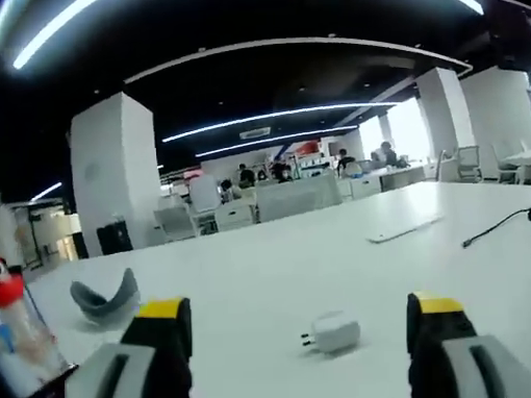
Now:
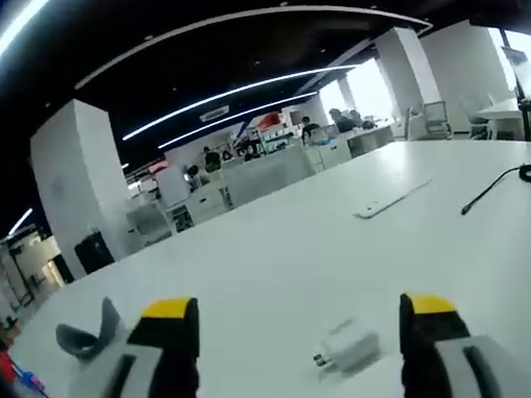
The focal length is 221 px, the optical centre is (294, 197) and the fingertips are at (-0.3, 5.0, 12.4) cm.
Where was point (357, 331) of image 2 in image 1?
[343, 319]
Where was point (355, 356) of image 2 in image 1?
[340, 340]
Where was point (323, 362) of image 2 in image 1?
[309, 341]
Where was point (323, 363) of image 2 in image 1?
[308, 342]
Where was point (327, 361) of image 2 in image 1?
[313, 341]
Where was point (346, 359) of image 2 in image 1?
[330, 342]
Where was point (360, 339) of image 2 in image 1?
[345, 324]
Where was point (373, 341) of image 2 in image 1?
[356, 328]
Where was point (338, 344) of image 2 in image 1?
[324, 325]
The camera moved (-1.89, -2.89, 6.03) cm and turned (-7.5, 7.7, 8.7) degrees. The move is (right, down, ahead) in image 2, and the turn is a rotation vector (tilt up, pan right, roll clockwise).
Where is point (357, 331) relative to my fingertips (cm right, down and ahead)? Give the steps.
Same point in image 1: (343, 319)
Lens distortion: too large to triangulate
Estimated depth ≈ 17.1 cm
Right of the camera ≈ 5.8 cm
Down from the camera ≈ 12.4 cm
Offset = (right, down, depth) - fingertips = (5.8, 12.4, 17.1) - (-0.3, 5.0, 12.4) = (6.1, 7.4, 4.7) cm
Would the fingertips close on that exact spot? no
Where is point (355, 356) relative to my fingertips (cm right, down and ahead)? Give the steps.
Same point in image 1: (340, 340)
Lens distortion: too large to triangulate
Estimated depth ≈ 16.1 cm
Right of the camera ≈ 5.7 cm
Down from the camera ≈ 15.0 cm
Offset = (right, down, depth) - fingertips = (5.7, 15.0, 16.1) - (-0.3, 5.0, 12.4) = (6.0, 10.0, 3.7) cm
Would the fingertips close on that exact spot? no
